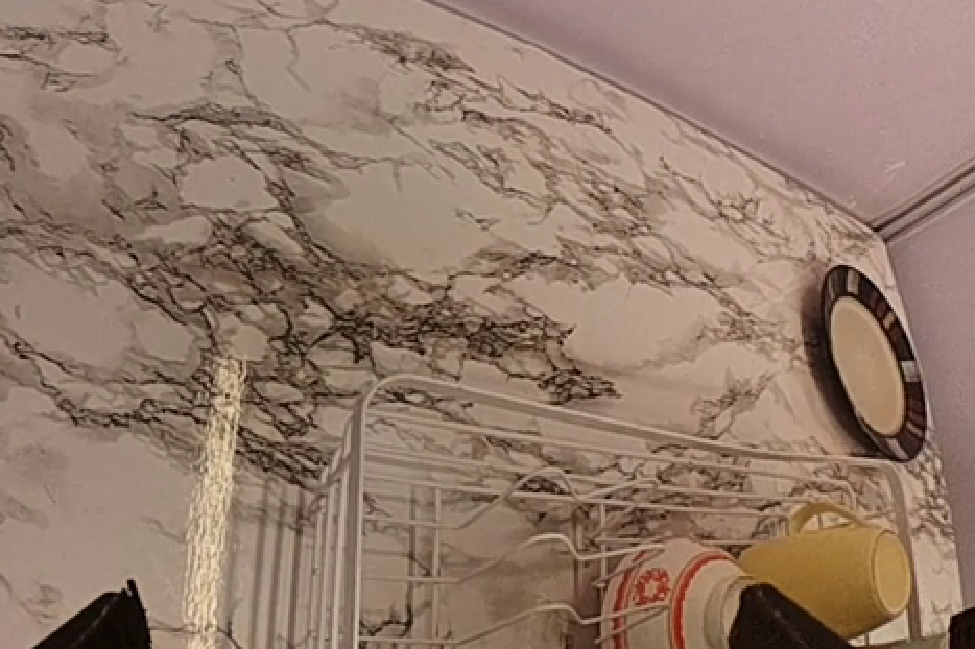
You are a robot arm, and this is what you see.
Swiping the yellow cup away from the gripper: right or left, from the camera's view?
right
After mirroring the image left-to-right, is the yellow cup on the left or right side?
left
